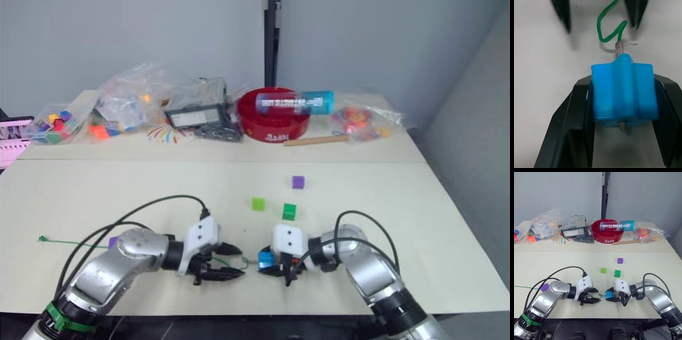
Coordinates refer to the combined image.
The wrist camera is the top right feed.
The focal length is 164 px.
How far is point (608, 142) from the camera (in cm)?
8.5
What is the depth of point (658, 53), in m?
0.11
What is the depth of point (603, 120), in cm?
7.2
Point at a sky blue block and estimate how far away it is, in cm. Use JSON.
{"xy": [623, 89], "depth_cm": 7.0}
